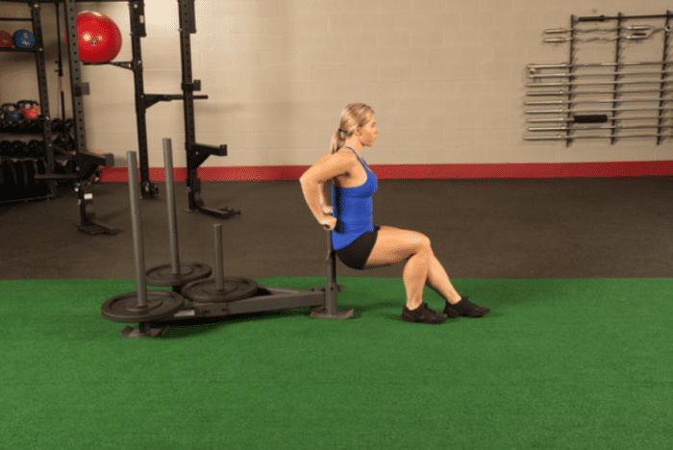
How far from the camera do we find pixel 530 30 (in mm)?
7281

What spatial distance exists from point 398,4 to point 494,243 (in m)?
4.11

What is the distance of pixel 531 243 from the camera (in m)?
4.29

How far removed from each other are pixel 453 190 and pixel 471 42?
2.01 meters

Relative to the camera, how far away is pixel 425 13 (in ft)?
24.0

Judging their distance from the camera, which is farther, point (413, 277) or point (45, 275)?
point (45, 275)

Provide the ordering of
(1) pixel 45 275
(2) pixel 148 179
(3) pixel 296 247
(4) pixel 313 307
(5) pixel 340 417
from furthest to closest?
1. (2) pixel 148 179
2. (3) pixel 296 247
3. (1) pixel 45 275
4. (4) pixel 313 307
5. (5) pixel 340 417

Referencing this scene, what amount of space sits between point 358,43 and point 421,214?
2985 millimetres

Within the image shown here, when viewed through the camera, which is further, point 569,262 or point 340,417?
point 569,262

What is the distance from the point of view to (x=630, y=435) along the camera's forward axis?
5.74 feet

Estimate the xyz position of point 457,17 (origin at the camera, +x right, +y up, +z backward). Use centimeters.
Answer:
(147, 253, -730)

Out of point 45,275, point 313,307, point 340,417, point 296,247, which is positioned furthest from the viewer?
point 296,247

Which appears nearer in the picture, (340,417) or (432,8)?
(340,417)

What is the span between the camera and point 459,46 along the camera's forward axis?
24.1ft

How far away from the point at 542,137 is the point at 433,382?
6.05 metres

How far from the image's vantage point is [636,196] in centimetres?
607

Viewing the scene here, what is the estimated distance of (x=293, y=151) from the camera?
760cm

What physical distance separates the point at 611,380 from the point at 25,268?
3.34m

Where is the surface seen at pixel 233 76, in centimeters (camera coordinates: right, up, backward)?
(-128, 184, -741)

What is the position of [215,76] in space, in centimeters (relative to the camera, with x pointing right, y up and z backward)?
(-149, 184, -741)

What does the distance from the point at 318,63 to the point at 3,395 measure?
19.7 feet

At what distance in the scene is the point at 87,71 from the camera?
7.34 m

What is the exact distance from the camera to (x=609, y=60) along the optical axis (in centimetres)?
730
